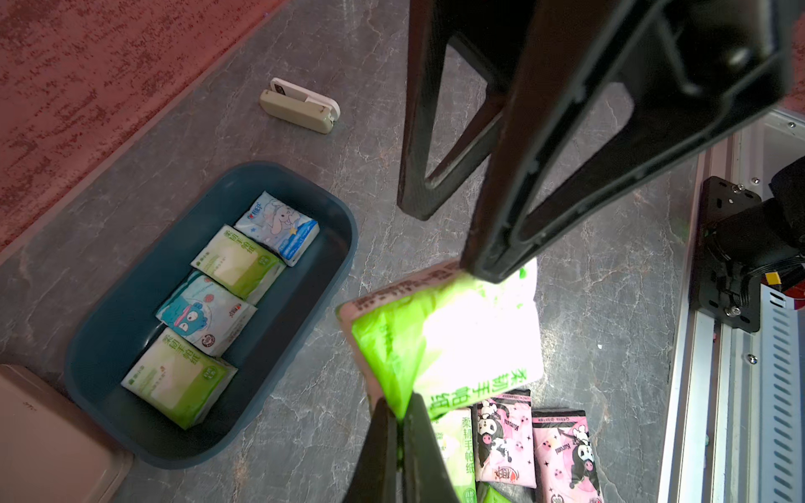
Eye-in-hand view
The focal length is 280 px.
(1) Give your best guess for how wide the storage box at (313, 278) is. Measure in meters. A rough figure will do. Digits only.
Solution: 0.17
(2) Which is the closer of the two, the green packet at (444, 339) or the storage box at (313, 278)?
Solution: green packet
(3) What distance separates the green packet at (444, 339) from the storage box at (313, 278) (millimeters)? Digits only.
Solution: 262
